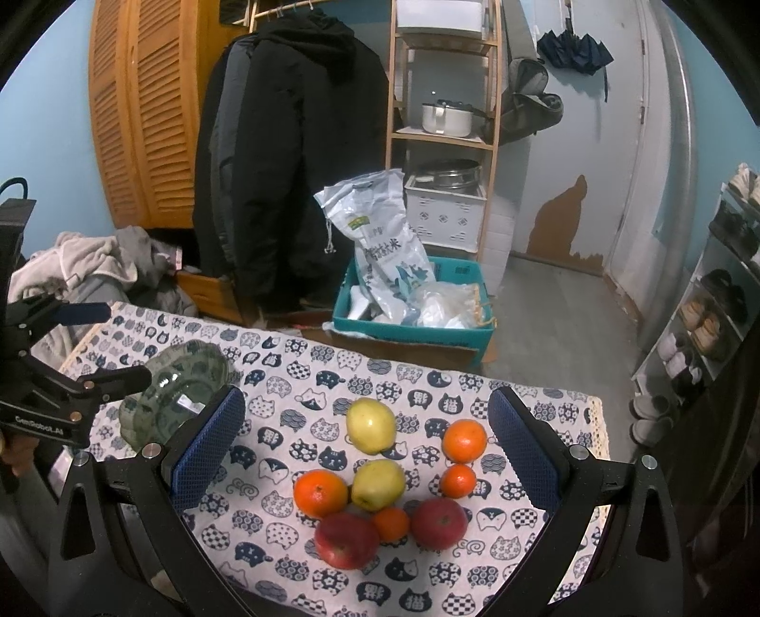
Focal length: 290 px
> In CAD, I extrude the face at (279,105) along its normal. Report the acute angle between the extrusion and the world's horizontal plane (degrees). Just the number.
18
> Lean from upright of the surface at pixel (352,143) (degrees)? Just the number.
19
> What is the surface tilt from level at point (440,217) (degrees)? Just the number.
90
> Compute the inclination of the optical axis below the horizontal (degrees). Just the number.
40
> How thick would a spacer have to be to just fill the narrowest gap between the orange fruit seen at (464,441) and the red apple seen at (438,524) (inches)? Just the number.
2.6
